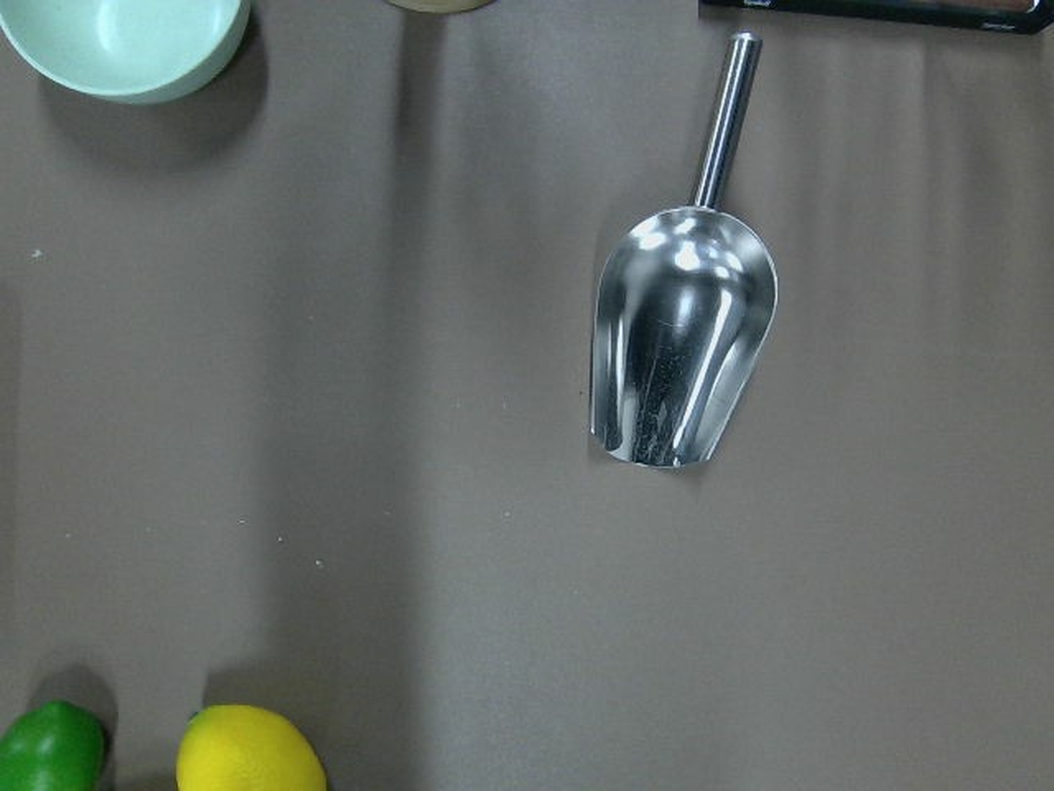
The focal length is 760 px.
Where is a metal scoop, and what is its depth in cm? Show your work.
Position in the image: (685, 300)
Opposite edges: (634, 229), (775, 276)
Size in pixels = sqrt((775 - 634)^2 + (276 - 229)^2) = 149 px
Real size: about 8.1 cm
Distance = focal length * real size / size in pixels = 760 * 8.1 / 149 = 41.3 cm
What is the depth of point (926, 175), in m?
0.463
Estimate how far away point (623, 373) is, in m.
0.437
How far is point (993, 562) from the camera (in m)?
0.458
